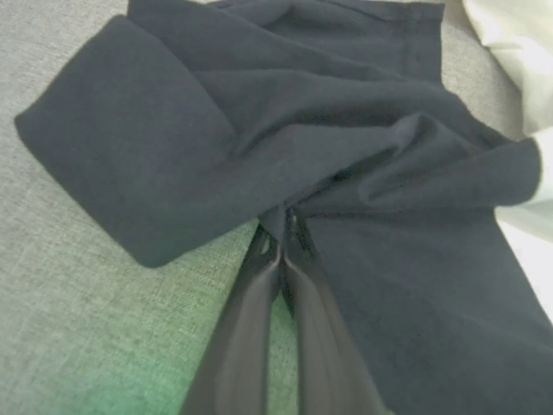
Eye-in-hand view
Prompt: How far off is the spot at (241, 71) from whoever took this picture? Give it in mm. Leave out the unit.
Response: 126

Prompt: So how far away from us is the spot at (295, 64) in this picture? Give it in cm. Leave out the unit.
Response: 14

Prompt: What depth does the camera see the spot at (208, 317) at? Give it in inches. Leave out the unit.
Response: 4

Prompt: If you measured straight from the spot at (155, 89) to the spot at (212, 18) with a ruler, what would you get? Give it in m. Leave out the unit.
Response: 0.05

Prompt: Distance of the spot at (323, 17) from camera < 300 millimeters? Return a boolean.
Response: True

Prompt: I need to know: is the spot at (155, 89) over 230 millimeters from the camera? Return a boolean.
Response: False

